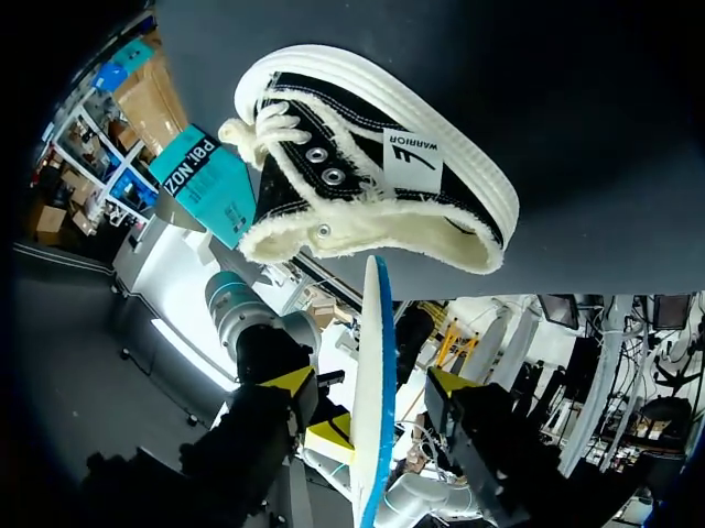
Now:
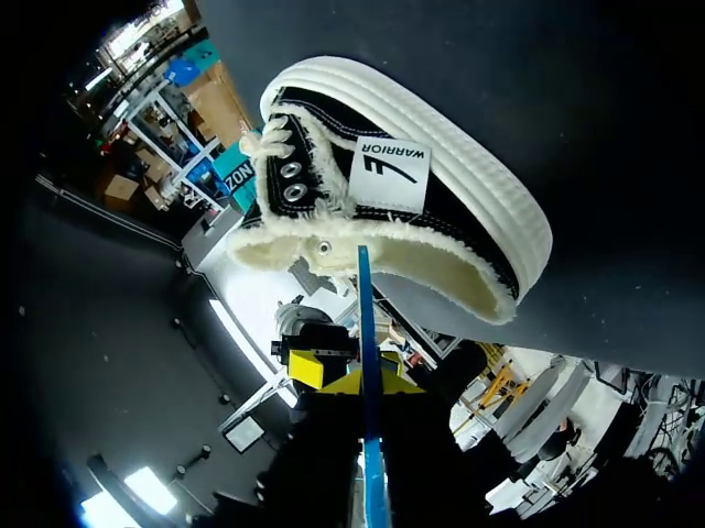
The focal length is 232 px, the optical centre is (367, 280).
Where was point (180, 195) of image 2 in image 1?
[105, 214]
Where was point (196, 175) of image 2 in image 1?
[119, 189]
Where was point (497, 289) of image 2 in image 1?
[491, 246]
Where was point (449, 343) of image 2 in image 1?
[396, 311]
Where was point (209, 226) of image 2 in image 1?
[137, 241]
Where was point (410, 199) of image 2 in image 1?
[433, 183]
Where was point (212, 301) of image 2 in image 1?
[153, 321]
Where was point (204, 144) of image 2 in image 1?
[125, 154]
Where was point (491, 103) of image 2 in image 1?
[486, 111]
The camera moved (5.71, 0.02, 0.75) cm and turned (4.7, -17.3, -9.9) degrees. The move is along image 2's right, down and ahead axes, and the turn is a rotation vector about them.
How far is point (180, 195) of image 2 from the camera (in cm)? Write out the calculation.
Match in image 1: (105, 214)
Lens distortion: too large to triangulate
Estimated depth ≈ 221.6 cm
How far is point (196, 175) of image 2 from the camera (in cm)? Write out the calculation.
Match in image 1: (119, 189)
Lens distortion: too large to triangulate
Estimated depth ≈ 204.2 cm
